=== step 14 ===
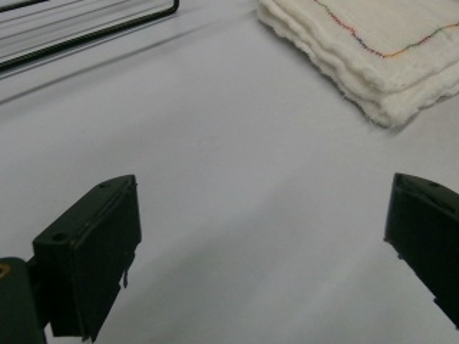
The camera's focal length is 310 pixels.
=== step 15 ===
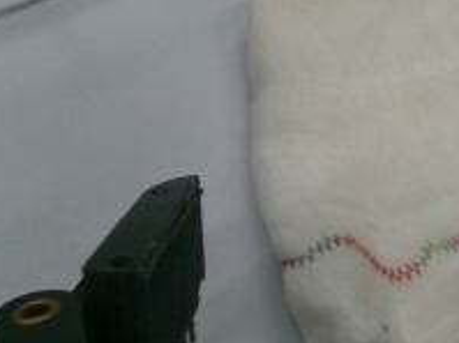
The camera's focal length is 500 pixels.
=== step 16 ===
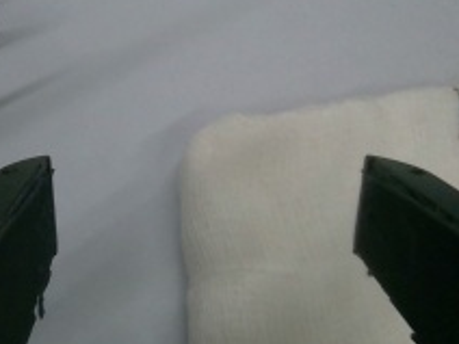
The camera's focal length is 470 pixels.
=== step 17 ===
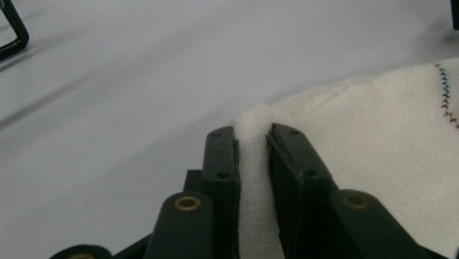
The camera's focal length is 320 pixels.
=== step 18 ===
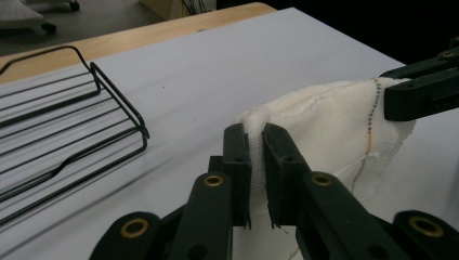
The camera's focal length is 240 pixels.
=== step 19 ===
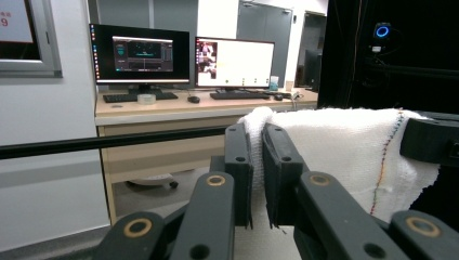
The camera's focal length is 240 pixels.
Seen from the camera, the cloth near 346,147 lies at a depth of 12.8 centimeters.
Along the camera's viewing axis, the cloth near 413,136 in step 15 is 16.1 centimeters out.
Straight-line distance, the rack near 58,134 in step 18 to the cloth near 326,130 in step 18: 25.4 centimeters.
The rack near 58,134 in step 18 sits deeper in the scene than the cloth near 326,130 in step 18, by 12.4 centimeters.
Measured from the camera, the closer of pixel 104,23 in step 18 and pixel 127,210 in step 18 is pixel 127,210 in step 18.
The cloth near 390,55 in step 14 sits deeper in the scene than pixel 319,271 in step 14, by 6.5 centimeters.
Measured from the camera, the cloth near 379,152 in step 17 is 9.9 centimeters away.
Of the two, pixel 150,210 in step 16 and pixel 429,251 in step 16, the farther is pixel 150,210 in step 16.
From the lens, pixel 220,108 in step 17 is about 12.6 centimeters away.
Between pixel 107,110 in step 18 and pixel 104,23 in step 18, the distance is 163.3 centimeters.
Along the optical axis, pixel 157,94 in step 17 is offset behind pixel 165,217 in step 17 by 6.1 centimeters.
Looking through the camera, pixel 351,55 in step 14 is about 19.5 centimeters away.
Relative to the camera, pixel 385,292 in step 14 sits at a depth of 13.0 centimeters.
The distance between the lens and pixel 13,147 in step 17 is 10.7 centimeters.
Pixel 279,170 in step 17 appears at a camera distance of 8.4 centimeters.
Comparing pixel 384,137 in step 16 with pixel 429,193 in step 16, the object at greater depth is pixel 384,137 in step 16.
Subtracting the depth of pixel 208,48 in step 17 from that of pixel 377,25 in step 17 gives 2.4 centimeters.
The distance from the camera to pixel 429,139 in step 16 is 16.5 centimeters.
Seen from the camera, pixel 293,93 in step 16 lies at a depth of 18.0 centimeters.
